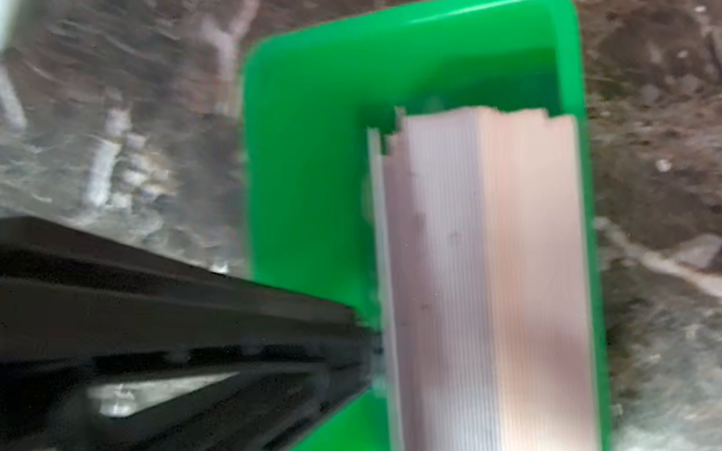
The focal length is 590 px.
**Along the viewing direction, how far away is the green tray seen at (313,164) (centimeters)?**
18.7

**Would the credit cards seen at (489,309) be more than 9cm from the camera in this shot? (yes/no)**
Yes.

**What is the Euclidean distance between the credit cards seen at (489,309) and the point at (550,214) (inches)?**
1.0

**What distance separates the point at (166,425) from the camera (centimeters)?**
15.8

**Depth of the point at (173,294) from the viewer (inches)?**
5.9

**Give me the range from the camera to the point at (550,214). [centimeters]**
12.4

